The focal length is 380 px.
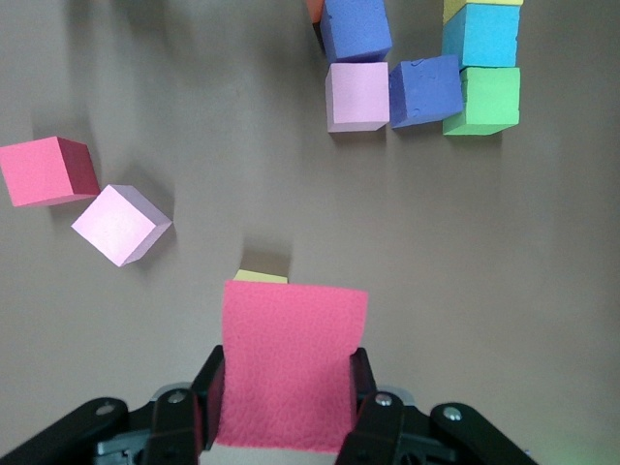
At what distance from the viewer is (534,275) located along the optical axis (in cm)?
48.9

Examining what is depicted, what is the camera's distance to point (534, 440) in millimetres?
520

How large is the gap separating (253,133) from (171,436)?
39.3 cm

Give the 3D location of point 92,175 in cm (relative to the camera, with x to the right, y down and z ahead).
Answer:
(-25.3, -7.0, 42.8)

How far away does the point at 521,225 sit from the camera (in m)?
0.480

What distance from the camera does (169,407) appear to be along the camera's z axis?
111 mm

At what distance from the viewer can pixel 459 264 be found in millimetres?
480

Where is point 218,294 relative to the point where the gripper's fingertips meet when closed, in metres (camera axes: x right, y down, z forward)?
(-0.106, 0.008, 0.299)

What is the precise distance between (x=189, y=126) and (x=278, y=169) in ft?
0.375

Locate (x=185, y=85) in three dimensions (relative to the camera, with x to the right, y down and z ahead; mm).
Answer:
(-147, -174, 431)

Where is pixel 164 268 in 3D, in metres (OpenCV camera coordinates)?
(-0.180, 0.039, 0.454)

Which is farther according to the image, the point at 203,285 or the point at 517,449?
the point at 203,285

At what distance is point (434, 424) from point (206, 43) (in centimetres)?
45.0

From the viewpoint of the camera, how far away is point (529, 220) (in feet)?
1.575

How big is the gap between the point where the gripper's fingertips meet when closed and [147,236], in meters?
0.287

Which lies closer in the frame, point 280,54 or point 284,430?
point 284,430

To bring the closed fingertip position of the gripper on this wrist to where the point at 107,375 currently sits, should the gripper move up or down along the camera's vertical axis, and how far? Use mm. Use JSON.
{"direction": "down", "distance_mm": 111}

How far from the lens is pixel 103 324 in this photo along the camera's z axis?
45.7 centimetres

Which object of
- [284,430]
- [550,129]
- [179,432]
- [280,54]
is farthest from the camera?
[550,129]

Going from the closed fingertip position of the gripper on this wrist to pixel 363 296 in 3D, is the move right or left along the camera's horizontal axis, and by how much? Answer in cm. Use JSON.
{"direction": "right", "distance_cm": 3.1}

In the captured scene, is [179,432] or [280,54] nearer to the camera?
[179,432]

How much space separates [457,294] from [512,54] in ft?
0.930

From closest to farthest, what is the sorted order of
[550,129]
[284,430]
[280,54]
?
[284,430], [280,54], [550,129]

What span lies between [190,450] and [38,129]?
47.6cm

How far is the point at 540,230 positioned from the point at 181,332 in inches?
18.71

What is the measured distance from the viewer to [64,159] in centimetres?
37.8

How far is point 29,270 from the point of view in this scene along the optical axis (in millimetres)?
443
